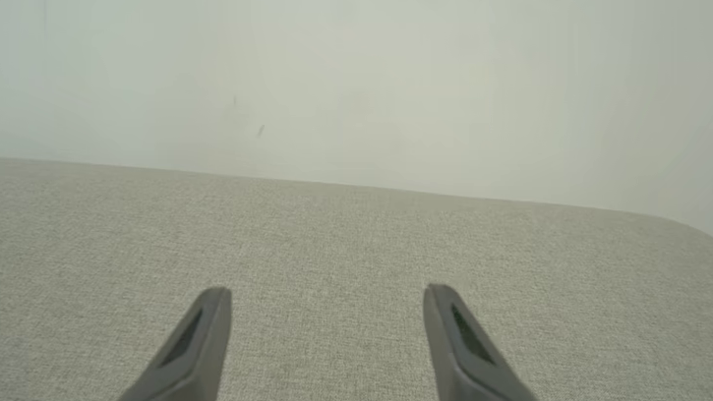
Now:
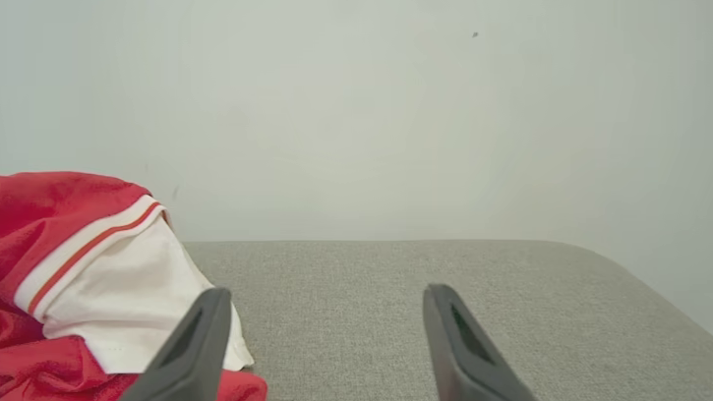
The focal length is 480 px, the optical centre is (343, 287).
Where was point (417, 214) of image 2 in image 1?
[507, 175]
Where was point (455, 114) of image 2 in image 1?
[566, 69]
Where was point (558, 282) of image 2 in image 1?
[670, 257]
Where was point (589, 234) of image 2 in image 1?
[691, 216]
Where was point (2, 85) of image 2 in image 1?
[103, 3]
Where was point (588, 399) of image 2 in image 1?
[712, 379]
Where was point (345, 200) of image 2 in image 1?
[433, 152]
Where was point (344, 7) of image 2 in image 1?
out of view
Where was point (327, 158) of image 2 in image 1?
[421, 106]
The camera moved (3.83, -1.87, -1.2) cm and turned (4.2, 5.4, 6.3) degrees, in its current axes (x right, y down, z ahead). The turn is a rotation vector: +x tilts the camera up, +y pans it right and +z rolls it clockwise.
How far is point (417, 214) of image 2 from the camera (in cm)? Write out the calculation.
Same point in image 1: (507, 175)
Lens distortion: small
Without the rotation = (507, 175) rotated by (-4.2, -5.4, -6.3) degrees = (445, 200)
Shift in x = 445 - 417 = 28 px
Pixels from centre = 445 - 343 = 102 px
Depth = (focal length * move right - pixels from centre * move ahead) / shift = (480 * 3.83 - 102 * (-1.2)) / 28 = (1838.4 - (-122.4)) / 28 = 1960.8 / 28 = 70.0 cm
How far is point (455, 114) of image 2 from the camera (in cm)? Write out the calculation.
Same point in image 1: (566, 69)
Lens distortion: small
Without the rotation = (566, 69) rotated by (-4.2, -5.4, -6.3) degrees = (486, 98)
Shift in x = 486 - 455 = 31 px
Pixels from centre = 486 - 343 = 143 px
Depth = (focal length * move right - pixels from centre * move ahead) / shift = (480 * 3.83 - 143 * (-1.2)) / 31 = (1838.4 - (-171.6)) / 31 = 2010 / 31 = 64.8 cm
